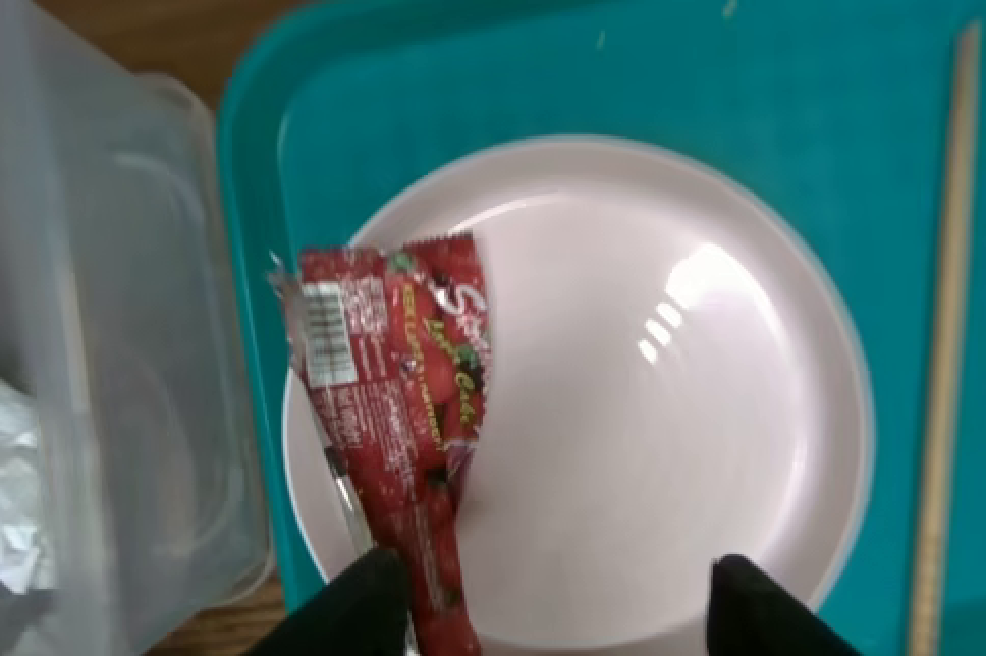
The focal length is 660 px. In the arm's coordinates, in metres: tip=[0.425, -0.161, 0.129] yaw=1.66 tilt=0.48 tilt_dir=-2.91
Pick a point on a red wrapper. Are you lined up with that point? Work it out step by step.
Red wrapper: pixel (398, 318)
Where the gripper would land: (585, 454)
Offset right in the image ~ -0.059 m
Offset up in the image ~ 0.045 m
Image right, in the arm's axes = (cos(yaw), sin(yaw)) = (cos(1.66), sin(1.66)) = (-0.089, 0.996)
Image up, in the arm's axes = (-sin(yaw), cos(yaw)) = (-0.996, -0.089)
Move = offset right * image right + offset up * image up = -0.059 * (-0.089, 0.996) + 0.045 * (-0.996, -0.089) = (-0.040, -0.063) m
New position = tip + move = (0.425, -0.161) + (-0.040, -0.063) = (0.385, -0.224) m
Length of the move = sqrt((-0.040)**2 + (-0.063)**2) = 0.075 m
Lined up (within 0.02 m)? 0.075 >= 0.02, so no
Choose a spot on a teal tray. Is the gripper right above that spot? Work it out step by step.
Teal tray: pixel (783, 78)
Where the gripper would land: (585, 454)
Offset right in the image ~ 0.068 m
Offset up in the image ~ 0.130 m
Image right, in the arm's axes = (cos(yaw), sin(yaw)) = (cos(1.66), sin(1.66)) = (-0.089, 0.996)
Image up, in the arm's axes = (-sin(yaw), cos(yaw)) = (-0.996, -0.089)
Move = offset right * image right + offset up * image up = 0.068 * (-0.089, 0.996) + 0.130 * (-0.996, -0.089) = (-0.136, 0.056) m
New position = tip + move = (0.425, -0.161) + (-0.136, 0.056) = (0.289, -0.105) m
Length of the move = sqrt((-0.136)**2 + 0.056**2) = 0.147 m
Lined up (within 0.02 m)? 0.147 >= 0.02, so no
